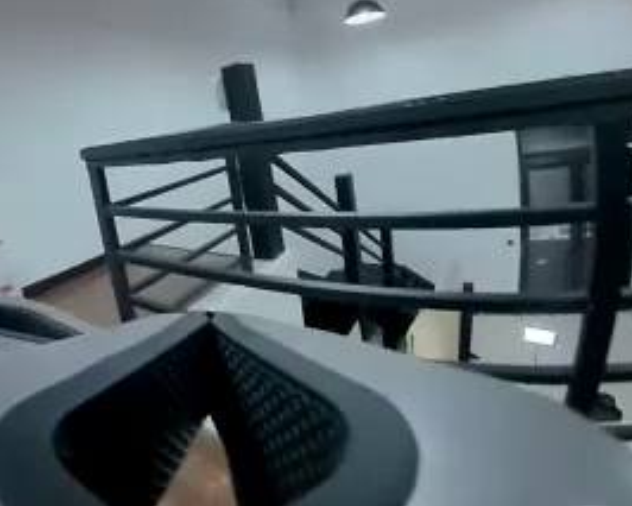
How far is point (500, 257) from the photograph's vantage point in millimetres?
5725

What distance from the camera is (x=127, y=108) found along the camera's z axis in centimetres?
243.8

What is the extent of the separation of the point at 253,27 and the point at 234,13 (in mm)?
420

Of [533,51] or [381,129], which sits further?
[533,51]

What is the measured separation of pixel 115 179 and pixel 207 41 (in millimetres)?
1780

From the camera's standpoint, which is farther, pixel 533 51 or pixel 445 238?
pixel 445 238

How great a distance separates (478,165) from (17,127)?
223.88 inches

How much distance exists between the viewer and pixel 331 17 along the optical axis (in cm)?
489.6

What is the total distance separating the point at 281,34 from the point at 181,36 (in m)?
2.062

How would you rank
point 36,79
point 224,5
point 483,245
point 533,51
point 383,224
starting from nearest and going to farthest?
point 383,224 → point 36,79 → point 224,5 → point 533,51 → point 483,245

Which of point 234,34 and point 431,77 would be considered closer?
point 234,34

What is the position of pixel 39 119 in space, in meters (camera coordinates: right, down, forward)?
(-1.827, -0.797, 1.813)

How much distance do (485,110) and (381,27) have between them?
5203mm

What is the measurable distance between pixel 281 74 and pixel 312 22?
131.9 cm

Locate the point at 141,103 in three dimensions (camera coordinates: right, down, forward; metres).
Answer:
(-1.434, -1.203, 2.558)

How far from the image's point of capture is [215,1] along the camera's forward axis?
119.73 inches

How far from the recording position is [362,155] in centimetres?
573.4

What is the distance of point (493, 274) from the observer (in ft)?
19.122

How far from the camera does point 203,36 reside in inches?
118.79

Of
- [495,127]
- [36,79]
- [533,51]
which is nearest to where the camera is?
[495,127]

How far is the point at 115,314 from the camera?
68.84 inches

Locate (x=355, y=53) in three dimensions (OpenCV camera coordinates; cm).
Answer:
(72.6, -296.2, 501.2)

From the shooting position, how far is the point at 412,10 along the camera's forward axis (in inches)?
181.85
